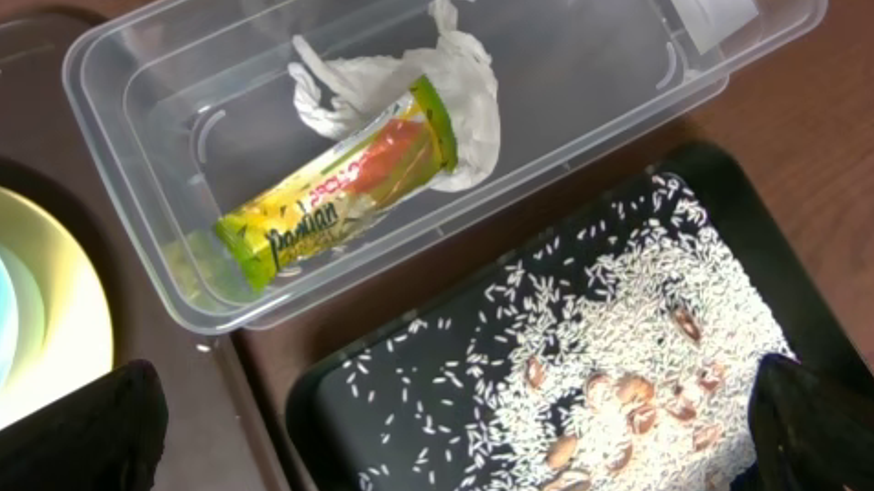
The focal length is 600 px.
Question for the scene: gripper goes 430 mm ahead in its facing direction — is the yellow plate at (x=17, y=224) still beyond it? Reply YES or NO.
NO
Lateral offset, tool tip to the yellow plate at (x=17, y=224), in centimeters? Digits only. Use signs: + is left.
21.7
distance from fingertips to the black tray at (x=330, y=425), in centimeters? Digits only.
24.5
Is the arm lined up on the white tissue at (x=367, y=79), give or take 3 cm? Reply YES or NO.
NO
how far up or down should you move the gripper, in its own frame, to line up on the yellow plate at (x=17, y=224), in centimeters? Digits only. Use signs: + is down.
6.6
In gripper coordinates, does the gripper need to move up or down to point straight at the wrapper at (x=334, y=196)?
down
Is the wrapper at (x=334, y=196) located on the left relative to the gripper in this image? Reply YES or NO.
YES
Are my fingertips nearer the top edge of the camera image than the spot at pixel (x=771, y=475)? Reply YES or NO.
YES
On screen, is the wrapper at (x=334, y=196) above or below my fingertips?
above
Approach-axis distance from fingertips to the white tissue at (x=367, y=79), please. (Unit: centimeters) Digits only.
24.4
